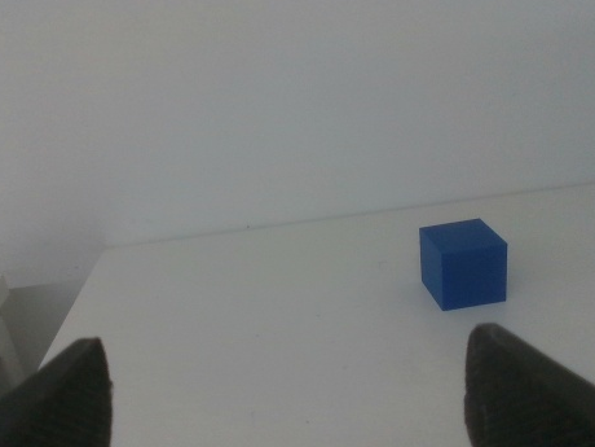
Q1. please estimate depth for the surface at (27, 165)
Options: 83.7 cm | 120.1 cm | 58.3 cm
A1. 58.3 cm

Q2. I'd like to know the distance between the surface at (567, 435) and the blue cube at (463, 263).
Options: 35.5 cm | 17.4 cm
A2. 35.5 cm

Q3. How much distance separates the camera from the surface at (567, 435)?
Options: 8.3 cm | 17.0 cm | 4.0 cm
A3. 8.3 cm

